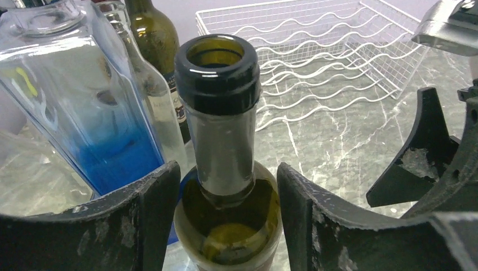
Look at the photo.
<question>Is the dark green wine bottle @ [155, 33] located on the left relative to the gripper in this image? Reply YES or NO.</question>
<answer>YES</answer>
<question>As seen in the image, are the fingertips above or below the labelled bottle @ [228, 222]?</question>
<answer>above</answer>
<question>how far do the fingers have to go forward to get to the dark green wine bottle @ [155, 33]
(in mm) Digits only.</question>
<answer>200</answer>
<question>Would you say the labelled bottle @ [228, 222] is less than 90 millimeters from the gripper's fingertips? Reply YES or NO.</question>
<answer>YES</answer>
